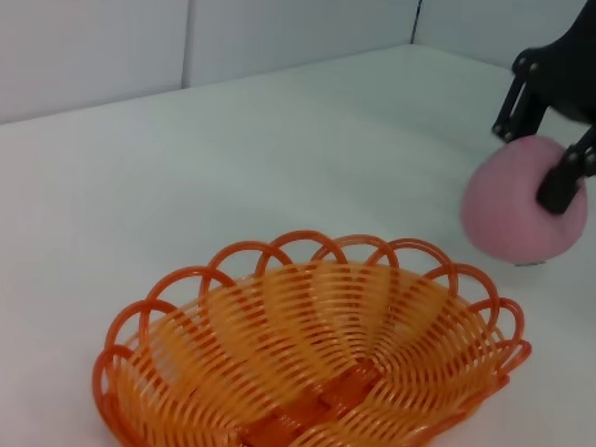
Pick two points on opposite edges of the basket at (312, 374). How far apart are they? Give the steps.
Actual size ≈ 14.8 cm
Edges: (97, 361), (523, 361)
Size in the image = 523 - 97 = 426 px
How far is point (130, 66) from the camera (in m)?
0.570
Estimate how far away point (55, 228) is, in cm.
39.4
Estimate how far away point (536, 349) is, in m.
0.365
